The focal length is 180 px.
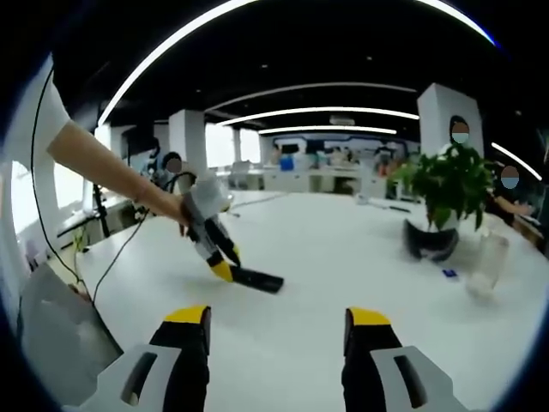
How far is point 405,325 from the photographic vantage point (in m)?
0.19

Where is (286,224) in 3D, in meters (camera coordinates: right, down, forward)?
(0.041, 0.013, 0.634)

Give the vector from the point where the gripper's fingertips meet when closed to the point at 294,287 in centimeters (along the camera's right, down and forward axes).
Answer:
(2.5, 6.8, 19.4)

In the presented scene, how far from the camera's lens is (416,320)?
194mm

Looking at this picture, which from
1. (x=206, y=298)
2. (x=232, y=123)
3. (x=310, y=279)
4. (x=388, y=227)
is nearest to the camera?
(x=206, y=298)

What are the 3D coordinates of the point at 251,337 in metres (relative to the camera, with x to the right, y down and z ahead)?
(-0.033, 0.165, 0.216)

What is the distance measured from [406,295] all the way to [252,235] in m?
0.44

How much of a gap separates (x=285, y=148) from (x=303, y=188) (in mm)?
3188

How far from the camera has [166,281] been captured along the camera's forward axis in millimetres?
327

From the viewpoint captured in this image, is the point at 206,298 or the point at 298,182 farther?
the point at 298,182

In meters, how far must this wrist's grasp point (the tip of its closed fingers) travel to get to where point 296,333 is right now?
0.14

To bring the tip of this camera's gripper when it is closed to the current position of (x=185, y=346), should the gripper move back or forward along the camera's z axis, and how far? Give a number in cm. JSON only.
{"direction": "back", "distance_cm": 6.7}

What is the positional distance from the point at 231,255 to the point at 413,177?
547 millimetres

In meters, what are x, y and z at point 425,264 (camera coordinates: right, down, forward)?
(0.370, 0.109, 0.326)

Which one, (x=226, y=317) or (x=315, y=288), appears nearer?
(x=226, y=317)

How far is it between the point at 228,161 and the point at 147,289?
17.744 feet

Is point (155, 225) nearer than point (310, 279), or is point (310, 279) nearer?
point (310, 279)

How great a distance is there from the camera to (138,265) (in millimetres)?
375

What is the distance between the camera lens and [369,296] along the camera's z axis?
0.27 m

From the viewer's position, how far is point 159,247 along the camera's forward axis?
0.48m

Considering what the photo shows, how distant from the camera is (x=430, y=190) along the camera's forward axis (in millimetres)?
348

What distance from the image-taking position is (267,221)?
0.67 metres

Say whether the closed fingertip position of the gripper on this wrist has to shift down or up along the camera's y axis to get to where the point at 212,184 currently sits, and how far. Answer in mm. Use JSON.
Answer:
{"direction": "up", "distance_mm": 115}

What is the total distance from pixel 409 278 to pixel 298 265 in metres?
0.26

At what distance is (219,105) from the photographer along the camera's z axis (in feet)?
11.52

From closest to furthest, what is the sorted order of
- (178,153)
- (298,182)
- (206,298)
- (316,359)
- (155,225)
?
(316,359)
(206,298)
(155,225)
(298,182)
(178,153)

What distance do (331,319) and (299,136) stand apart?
5.69 metres
